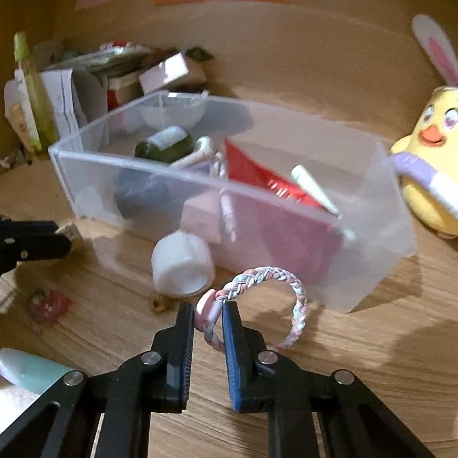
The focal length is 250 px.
### Taking the white roll @ (180, 263) as the fixed target, in which direction, right or left, must the pale green tube @ (28, 370) travel within the frame?
right

### In the camera image, is the pale green tube @ (28, 370) up or down from the white roll @ (180, 263)?
down

### Is the width of the white roll @ (180, 263) greater than 8 centimetres?
no

### For the red wrapper @ (49, 306) to reach the location of the white roll @ (180, 263), what distances along the camera's left/right, up/down and forward/back are needed? Use centimetres. Roughly is fine. Positive means right and up and forward.
(+10, +3, -2)

